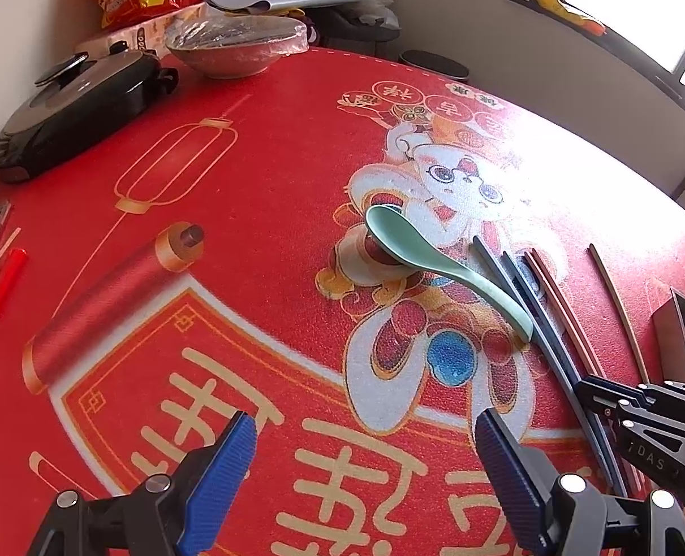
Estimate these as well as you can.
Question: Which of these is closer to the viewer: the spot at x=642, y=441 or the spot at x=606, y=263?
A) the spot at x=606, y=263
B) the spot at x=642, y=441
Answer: B)

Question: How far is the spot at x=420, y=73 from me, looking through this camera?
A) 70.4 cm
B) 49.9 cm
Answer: B)

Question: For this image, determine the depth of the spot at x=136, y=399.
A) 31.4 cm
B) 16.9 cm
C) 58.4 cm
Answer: B)

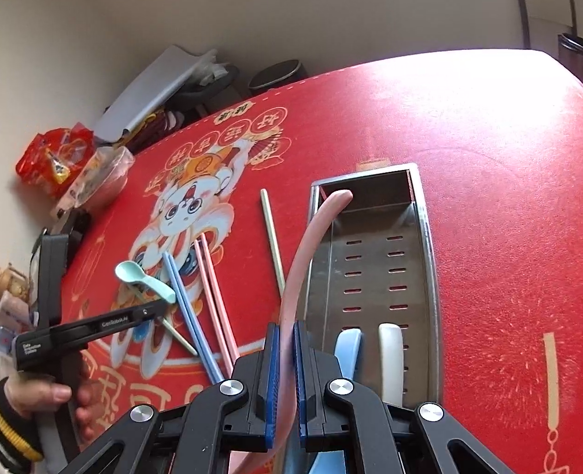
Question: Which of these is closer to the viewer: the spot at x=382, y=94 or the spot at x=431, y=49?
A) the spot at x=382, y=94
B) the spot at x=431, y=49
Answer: A)

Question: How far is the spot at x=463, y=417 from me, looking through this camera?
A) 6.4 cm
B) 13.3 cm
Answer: B)

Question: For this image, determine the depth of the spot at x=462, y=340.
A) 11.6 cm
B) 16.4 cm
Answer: B)

